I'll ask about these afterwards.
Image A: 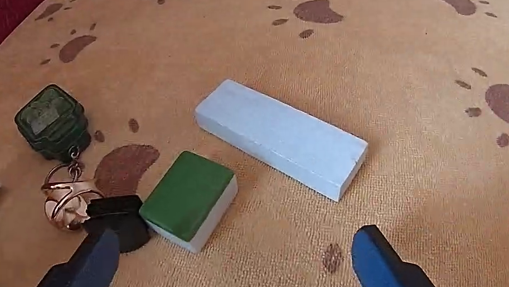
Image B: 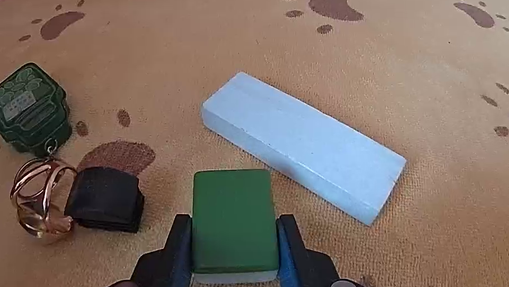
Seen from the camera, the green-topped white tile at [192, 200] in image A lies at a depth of 14.9 centimeters.
